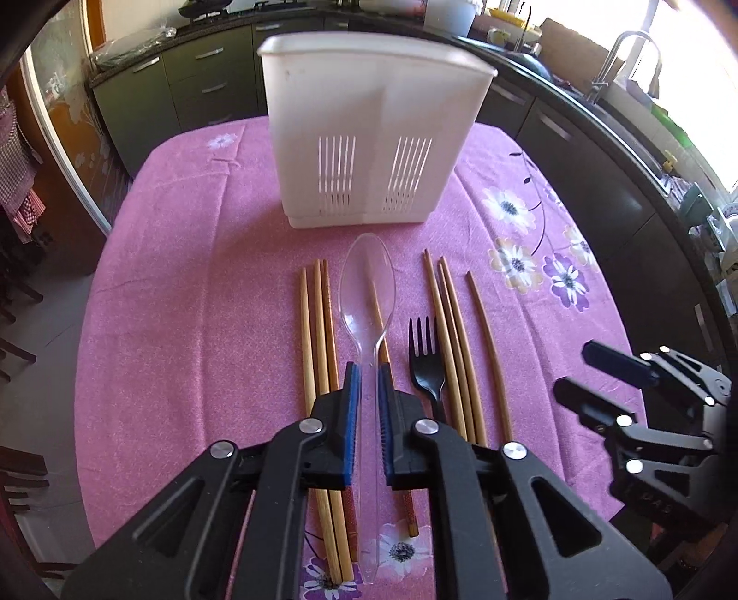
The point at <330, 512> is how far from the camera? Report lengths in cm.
14.4 cm.
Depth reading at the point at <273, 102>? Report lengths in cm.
12.7 cm.
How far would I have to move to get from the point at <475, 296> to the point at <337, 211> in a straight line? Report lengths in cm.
13.4 cm.
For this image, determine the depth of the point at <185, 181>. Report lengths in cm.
25.9 cm.
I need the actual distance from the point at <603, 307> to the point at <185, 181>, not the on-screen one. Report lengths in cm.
50.9 cm.
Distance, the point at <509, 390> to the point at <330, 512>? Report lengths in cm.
15.8 cm.
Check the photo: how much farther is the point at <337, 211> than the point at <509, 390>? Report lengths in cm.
3.0 cm.
